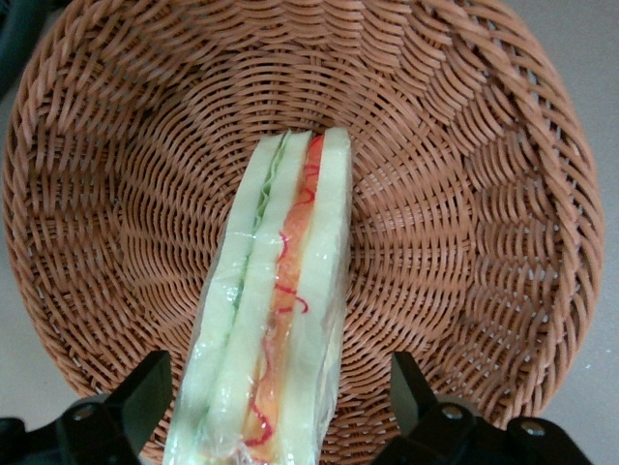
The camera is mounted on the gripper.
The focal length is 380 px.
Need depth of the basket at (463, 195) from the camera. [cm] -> 19.4 cm
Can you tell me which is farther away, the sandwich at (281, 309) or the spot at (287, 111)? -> the spot at (287, 111)
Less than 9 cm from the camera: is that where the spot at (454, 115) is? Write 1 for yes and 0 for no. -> 0
